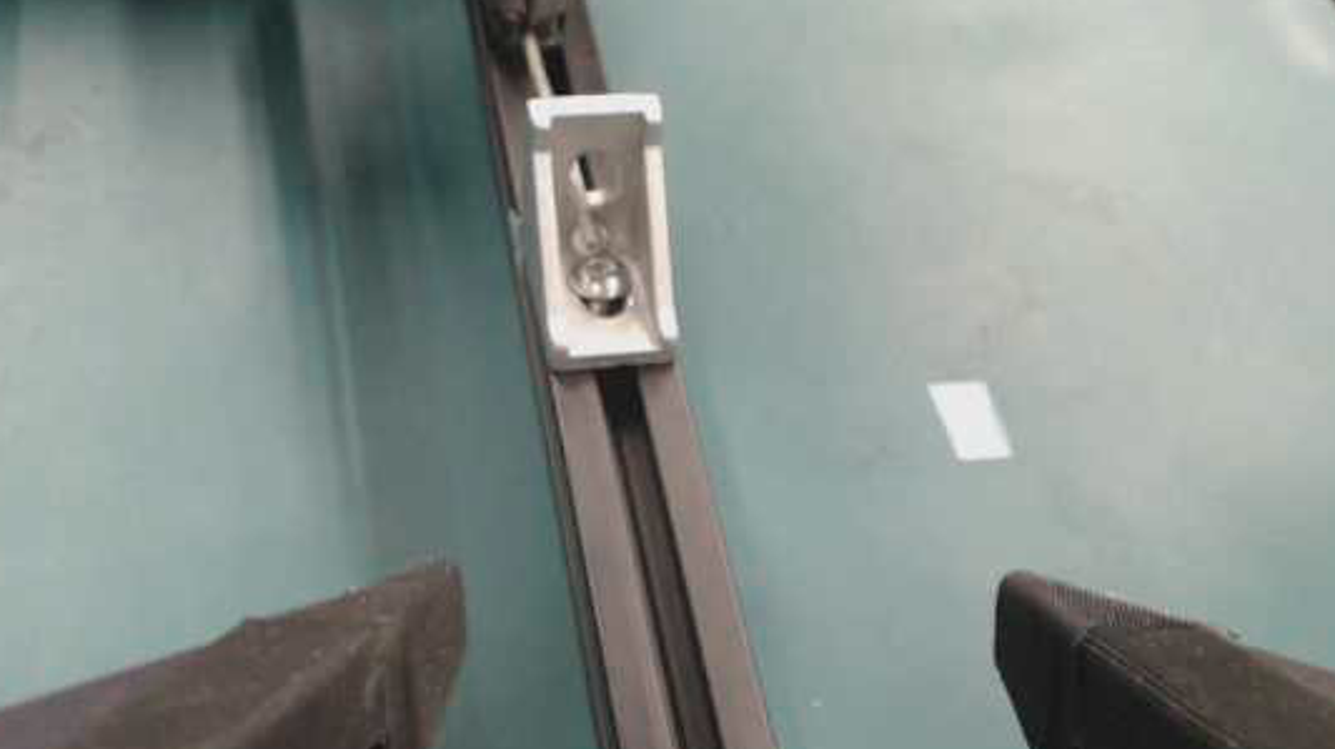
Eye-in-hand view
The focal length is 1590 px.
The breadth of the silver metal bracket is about 0.8 inches.
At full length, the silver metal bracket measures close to 1.5 inches.
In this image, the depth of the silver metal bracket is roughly 9.3 inches.
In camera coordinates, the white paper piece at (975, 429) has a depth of 11.1 inches.
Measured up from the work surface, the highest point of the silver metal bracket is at 2.5 inches.
